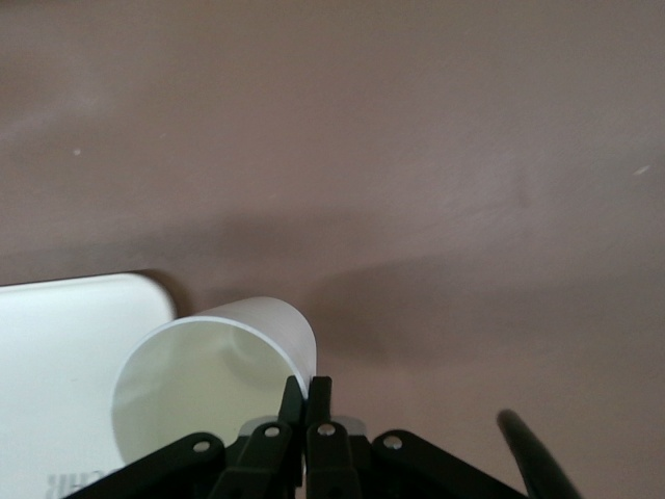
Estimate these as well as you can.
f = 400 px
Estimate the distance between the camera and point (292, 391). Answer: 0.146 m
For this image, determine the depth of point (445, 112). Answer: 0.263 m
From the camera, how far is point (126, 120)? Answer: 0.280 m
If you measured straight from point (513, 190) to point (423, 314) with a ruler, what would you get? Answer: 0.101 m
